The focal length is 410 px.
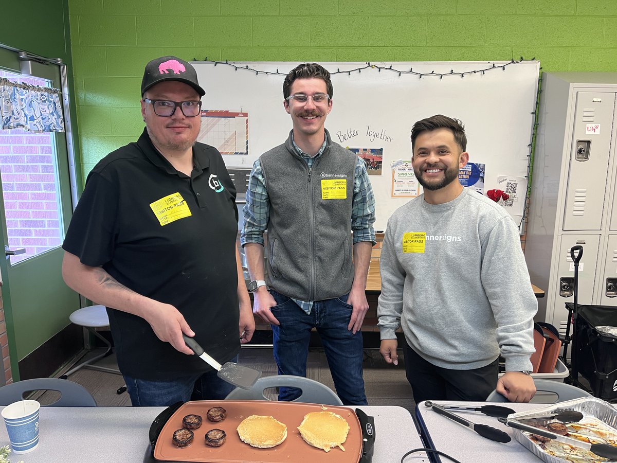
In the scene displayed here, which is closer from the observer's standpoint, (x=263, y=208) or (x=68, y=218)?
(x=263, y=208)

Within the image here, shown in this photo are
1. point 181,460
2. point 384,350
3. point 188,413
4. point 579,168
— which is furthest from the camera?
point 579,168

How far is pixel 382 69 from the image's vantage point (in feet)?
10.2

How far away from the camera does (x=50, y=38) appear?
2.90m

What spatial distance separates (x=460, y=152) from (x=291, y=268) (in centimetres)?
81

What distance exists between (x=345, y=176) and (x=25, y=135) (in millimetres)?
2348

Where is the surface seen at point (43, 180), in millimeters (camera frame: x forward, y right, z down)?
(2990, -1922, -368)

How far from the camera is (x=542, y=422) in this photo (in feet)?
3.66

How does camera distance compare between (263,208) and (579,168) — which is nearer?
(263,208)

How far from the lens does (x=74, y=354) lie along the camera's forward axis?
3.24 m

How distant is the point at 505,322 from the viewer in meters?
1.39

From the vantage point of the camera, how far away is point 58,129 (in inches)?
116

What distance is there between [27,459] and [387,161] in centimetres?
278

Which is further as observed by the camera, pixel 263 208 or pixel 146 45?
pixel 146 45

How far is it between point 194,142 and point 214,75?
2.00 metres

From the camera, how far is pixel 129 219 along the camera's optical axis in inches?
47.2

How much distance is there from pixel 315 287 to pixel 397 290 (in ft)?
1.11

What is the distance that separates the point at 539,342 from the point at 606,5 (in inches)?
99.0

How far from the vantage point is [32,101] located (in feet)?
8.78

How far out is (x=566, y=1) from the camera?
3027 millimetres

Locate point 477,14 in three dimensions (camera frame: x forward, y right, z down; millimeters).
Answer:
(3047, 1254, -1608)

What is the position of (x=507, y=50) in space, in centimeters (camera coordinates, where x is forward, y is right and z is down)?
(308, 149, -136)

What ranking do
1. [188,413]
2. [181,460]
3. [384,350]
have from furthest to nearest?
1. [384,350]
2. [188,413]
3. [181,460]
